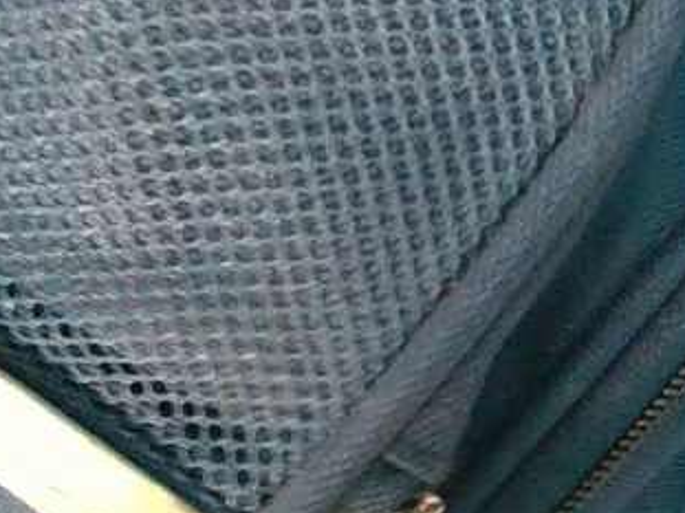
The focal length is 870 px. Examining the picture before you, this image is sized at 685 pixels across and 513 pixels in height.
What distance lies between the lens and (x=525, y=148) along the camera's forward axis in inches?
3.14

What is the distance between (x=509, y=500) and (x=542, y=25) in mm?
58

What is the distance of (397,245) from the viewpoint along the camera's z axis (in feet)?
0.266

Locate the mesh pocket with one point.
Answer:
[212, 104]

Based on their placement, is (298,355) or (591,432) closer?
(298,355)

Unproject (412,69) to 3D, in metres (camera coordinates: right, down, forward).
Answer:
(0.007, -0.017, 0.080)

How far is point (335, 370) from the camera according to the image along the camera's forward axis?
81mm

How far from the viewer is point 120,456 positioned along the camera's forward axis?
0.082m

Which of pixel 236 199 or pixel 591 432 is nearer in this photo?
pixel 236 199

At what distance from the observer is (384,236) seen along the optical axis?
0.264ft

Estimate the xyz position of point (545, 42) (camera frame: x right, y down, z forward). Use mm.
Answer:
(19, -20, 80)

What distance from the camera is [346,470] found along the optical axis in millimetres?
80

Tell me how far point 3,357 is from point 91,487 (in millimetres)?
15

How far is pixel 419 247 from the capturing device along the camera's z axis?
0.081m

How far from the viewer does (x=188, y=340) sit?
0.082 metres

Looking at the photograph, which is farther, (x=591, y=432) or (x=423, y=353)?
(x=591, y=432)
